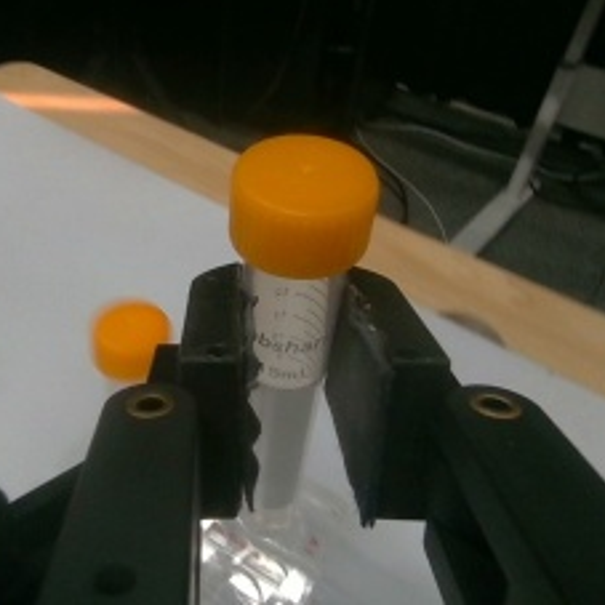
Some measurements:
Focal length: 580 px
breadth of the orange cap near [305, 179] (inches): 0.6
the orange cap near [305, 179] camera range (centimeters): 6.5
